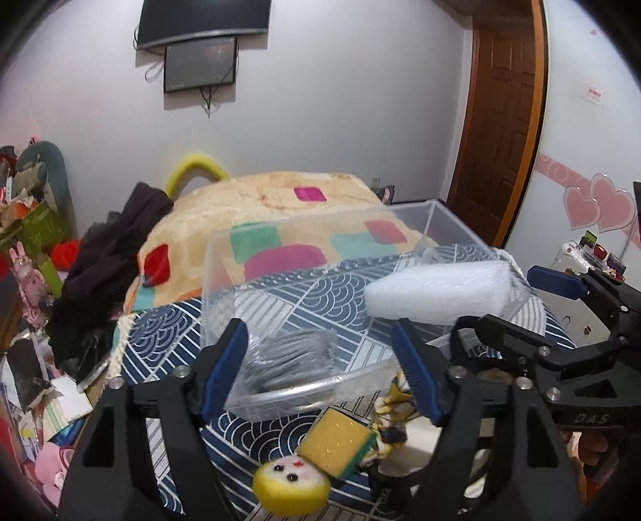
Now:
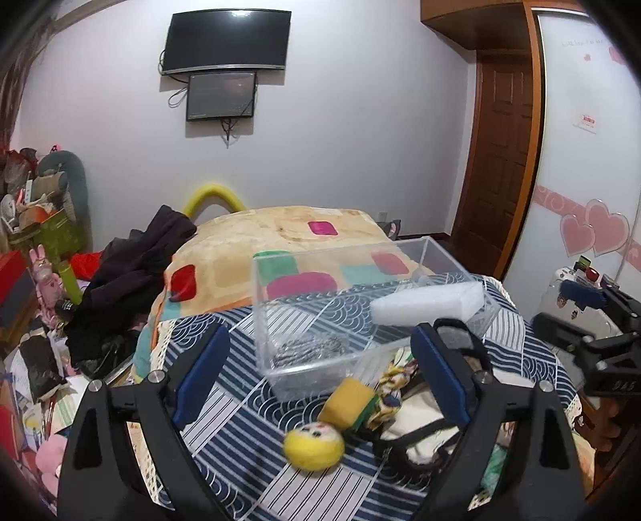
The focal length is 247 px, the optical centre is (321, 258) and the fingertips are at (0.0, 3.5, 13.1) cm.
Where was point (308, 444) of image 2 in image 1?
[282, 489]
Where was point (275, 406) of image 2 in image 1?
[244, 427]
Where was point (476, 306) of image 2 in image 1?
[505, 296]
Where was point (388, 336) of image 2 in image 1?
[387, 329]
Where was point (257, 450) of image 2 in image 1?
[224, 482]
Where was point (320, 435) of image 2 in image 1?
[297, 479]
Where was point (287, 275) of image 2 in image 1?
[269, 248]
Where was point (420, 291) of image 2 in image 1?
[430, 272]
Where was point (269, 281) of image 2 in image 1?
[247, 258]
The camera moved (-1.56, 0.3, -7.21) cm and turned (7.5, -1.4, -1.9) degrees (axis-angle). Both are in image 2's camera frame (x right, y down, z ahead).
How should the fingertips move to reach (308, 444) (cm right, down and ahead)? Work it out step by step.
Same point in image 1: (282, 489)
Lens distortion: too large to triangulate
Estimated depth ≈ 14.5 cm
Right of the camera ≈ -0.9 cm
Down from the camera ≈ 13.8 cm
Offset = (right, down, depth) − fingertips = (-0.9, 13.8, 14.5) − (0.0, 3.5, 13.1) = (-0.9, 10.3, 1.4) cm
Would the fingertips close on that exact spot? no
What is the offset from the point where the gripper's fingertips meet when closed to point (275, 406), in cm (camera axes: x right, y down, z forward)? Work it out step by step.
Same point in image 1: (244, 427)
Lens distortion: too large to triangulate
Estimated depth ≈ 20.7 cm
Right of the camera ≈ -4.5 cm
Down from the camera ≈ 14.4 cm
Offset = (right, down, depth) − fingertips = (-4.5, 14.4, 20.7) − (0.0, 3.5, 13.1) = (-4.5, 10.9, 7.6) cm
Would the fingertips close on that exact spot? no
